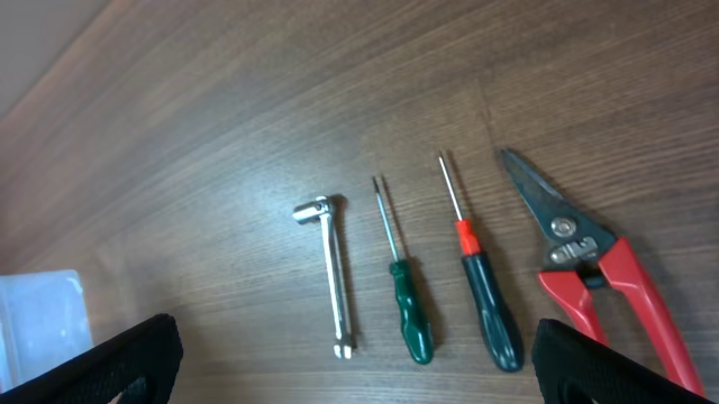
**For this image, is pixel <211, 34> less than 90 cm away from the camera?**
yes

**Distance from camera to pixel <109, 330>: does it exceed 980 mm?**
no

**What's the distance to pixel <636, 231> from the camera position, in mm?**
about 205 mm

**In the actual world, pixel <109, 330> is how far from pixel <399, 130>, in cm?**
about 46.1 cm

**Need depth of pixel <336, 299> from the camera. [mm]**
about 288 mm

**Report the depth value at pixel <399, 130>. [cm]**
about 27.1 cm

